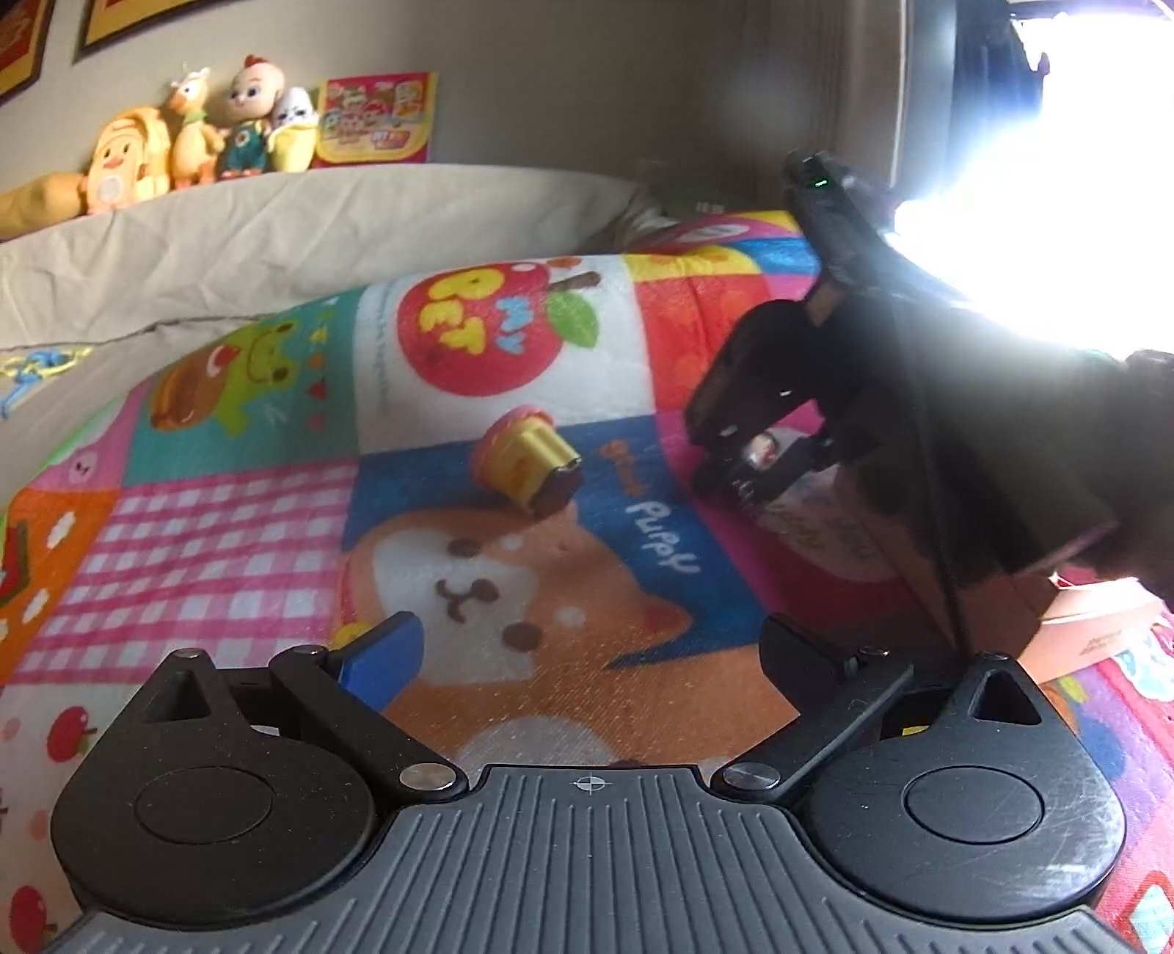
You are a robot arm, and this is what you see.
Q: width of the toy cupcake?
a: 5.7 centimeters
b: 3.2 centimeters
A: a
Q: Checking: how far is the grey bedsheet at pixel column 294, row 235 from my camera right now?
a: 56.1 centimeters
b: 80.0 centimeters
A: b
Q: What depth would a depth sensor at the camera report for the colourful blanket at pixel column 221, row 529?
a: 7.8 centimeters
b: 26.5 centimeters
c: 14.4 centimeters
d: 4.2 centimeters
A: b
